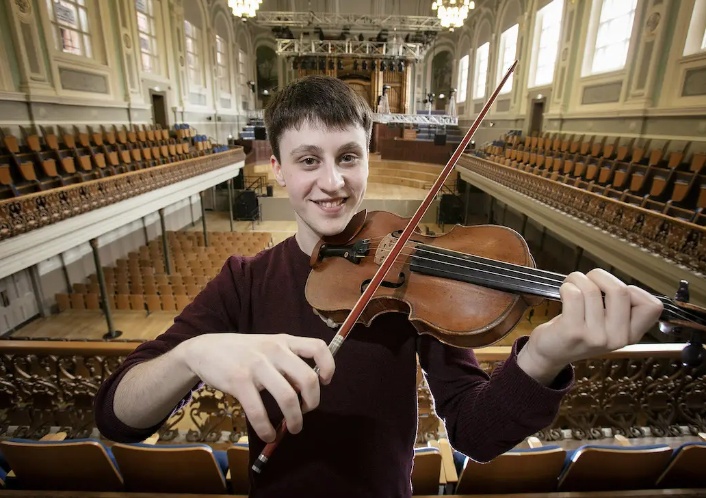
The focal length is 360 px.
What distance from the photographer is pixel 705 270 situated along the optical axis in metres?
3.54

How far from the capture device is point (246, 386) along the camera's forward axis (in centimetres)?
61

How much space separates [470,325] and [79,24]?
36.6 feet

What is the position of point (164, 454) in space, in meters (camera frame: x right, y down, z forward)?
(-0.90, 0.98, 1.72)

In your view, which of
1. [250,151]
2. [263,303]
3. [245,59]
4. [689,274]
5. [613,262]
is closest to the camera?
[263,303]

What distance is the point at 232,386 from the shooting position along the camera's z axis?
0.61 meters

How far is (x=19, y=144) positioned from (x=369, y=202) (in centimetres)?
884

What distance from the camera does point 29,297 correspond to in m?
6.56

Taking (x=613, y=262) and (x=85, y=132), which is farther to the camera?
(x=85, y=132)

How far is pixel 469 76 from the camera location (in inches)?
695

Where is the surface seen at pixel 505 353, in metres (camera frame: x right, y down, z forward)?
(0.98, 0.67, 2.31)

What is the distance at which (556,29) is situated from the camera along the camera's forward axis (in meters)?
10.6

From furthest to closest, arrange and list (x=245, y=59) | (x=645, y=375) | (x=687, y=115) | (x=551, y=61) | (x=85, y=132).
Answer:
(x=245, y=59), (x=551, y=61), (x=85, y=132), (x=687, y=115), (x=645, y=375)

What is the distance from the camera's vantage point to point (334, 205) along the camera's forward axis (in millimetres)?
1027

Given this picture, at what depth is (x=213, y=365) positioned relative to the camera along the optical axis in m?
0.64

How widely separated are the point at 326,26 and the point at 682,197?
63.5 ft

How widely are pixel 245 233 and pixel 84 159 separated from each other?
504 cm

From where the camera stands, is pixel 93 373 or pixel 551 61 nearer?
pixel 93 373

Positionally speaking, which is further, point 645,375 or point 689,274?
point 689,274

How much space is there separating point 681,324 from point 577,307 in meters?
0.29

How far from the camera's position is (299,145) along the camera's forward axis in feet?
3.25

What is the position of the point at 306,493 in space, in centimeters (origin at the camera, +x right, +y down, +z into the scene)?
(-12, 64, 94)

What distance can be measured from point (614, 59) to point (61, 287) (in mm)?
13010
